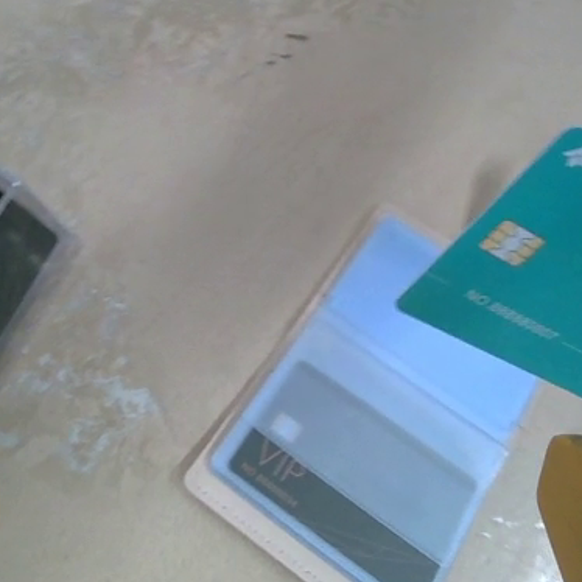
Input: If objects are stored in an array ordered by image column, with index 0 at the left, which gets the last index: the teal credit card seen at (557, 283) or the black VIP card seen at (269, 470)?
1: the teal credit card 2: the black VIP card
Output: 1
Input: In a NumPy image array indexed as img[row, col] with row 0 at the top, is the row index of the black VIP card seen at (269, 470) smaller than that of the teal credit card seen at (557, 283)?
1: yes 2: no
Output: 2
Input: Does a tool sliding straight from the teal credit card seen at (557, 283) to the black VIP card seen at (269, 470) move toward the image's left edge?
1: no 2: yes
Output: 2
Input: If the photo were rotated 90 degrees clockwise, which would be further left: the teal credit card seen at (557, 283) or the black VIP card seen at (269, 470)?
1: the black VIP card 2: the teal credit card
Output: 1
